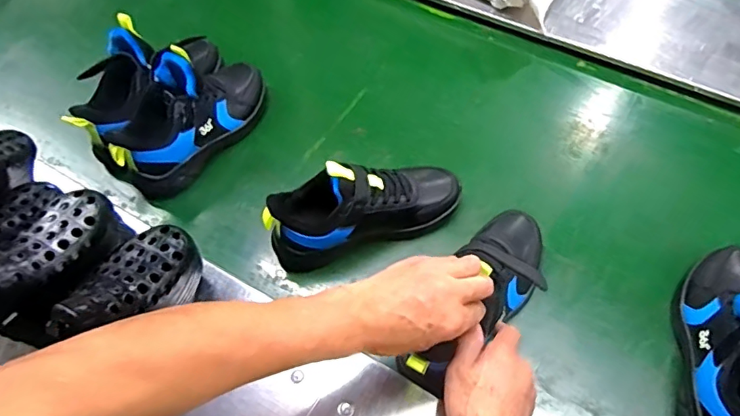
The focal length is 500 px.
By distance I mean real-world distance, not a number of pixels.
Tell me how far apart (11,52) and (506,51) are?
818 millimetres

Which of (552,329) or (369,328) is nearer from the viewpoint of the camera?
(369,328)

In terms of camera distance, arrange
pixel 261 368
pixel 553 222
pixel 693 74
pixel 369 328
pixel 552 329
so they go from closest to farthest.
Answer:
1. pixel 261 368
2. pixel 369 328
3. pixel 552 329
4. pixel 553 222
5. pixel 693 74

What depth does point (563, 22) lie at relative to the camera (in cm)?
79.3

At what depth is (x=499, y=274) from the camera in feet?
1.71

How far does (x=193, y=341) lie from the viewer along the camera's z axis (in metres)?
0.33

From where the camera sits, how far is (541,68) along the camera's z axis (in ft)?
2.55

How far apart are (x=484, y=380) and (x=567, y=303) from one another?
209 millimetres

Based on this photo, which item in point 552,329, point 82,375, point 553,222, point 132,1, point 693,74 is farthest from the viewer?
point 132,1

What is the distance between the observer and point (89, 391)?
29.3cm

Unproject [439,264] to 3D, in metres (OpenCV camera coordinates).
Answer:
(0.062, 0.050, 0.440)

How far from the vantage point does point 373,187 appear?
56.6 centimetres

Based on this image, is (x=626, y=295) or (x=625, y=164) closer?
(x=626, y=295)

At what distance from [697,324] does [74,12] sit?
1.05 meters

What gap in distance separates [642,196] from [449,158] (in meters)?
0.26

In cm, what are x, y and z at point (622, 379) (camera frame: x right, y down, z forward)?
(27.6, 18.7, 52.8)

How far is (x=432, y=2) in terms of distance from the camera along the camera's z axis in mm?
870

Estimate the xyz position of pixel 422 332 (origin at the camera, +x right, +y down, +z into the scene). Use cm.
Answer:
(4.4, 10.2, 40.6)

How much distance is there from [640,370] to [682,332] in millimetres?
66

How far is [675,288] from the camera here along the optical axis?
0.57m

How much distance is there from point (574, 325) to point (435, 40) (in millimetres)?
490

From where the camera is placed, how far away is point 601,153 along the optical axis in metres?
0.69

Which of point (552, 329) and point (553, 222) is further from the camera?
point (553, 222)
